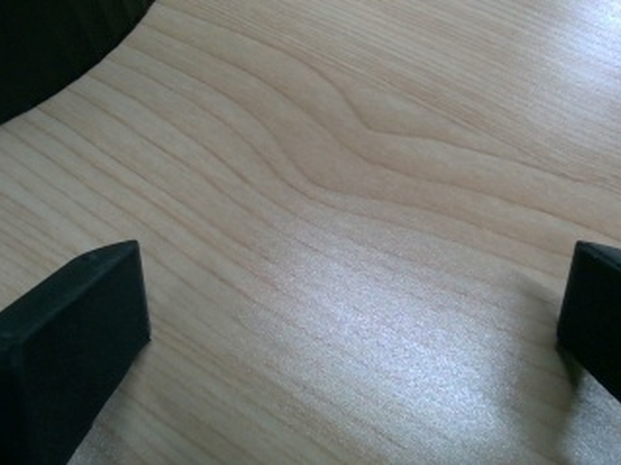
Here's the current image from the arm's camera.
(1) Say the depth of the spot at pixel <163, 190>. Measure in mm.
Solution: 114
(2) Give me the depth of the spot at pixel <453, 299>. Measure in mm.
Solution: 100
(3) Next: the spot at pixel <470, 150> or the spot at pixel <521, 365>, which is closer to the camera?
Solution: spot at pixel <521, 365>
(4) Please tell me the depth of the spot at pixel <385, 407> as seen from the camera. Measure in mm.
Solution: 90
